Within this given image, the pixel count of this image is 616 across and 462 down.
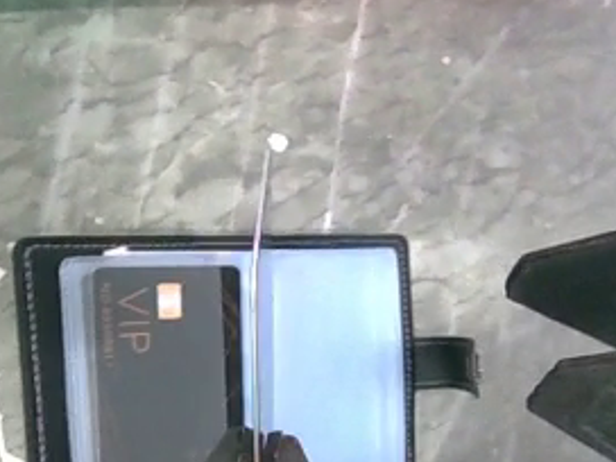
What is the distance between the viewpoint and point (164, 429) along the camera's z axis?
0.897 ft

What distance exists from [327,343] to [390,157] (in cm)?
8.2

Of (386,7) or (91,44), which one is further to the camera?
(386,7)

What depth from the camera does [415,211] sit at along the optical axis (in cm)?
36.3

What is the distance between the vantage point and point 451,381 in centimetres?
35.7

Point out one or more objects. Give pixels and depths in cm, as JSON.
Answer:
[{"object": "black VIP card", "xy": [164, 395], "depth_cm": 27.5}]

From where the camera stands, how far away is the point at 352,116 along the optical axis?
1.127 feet

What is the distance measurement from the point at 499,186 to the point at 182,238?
166 millimetres

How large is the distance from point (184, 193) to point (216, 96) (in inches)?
1.40

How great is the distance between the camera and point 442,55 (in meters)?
0.378

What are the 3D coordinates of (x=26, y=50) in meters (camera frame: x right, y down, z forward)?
(-0.081, -0.051, 0.263)

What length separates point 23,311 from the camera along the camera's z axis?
254 millimetres

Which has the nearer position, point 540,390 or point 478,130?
point 540,390

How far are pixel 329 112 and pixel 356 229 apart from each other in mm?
45

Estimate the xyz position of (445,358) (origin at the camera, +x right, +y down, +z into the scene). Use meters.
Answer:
(0.055, 0.052, 0.356)

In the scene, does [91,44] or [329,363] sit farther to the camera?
[329,363]

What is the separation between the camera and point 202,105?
301 mm

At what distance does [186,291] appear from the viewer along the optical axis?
0.284 m
